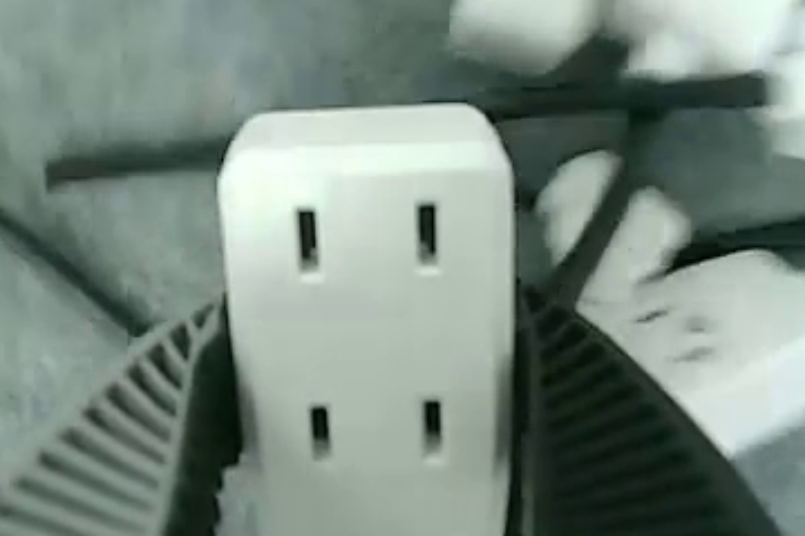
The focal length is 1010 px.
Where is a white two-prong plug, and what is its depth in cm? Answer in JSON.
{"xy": [365, 219], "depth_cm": 10.3}
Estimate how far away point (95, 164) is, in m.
0.179
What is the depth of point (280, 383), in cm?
10.7
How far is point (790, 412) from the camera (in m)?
0.177
